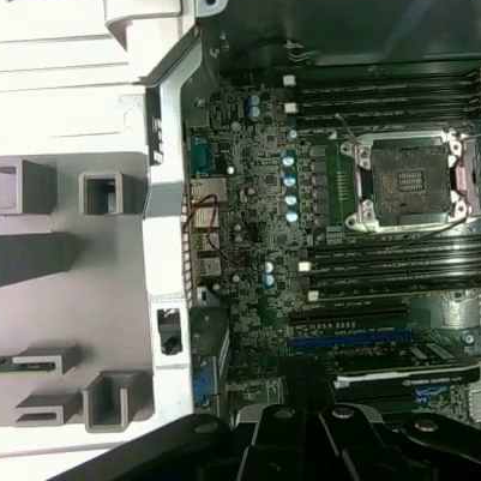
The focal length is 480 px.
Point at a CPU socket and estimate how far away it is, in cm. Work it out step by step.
Pixel: (406, 192)
Edge pixels: (400, 132), (408, 230)
Size in pixels = sqrt((408 - 400)^2 + (230 - 132)^2) = 98 px
Real size: about 7.4 cm
Distance from the camera = focal length * real size / size in pixels = 480 * 7.4 / 98 = 36.2 cm
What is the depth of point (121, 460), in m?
0.092
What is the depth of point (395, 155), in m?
0.358
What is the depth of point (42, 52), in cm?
37.8
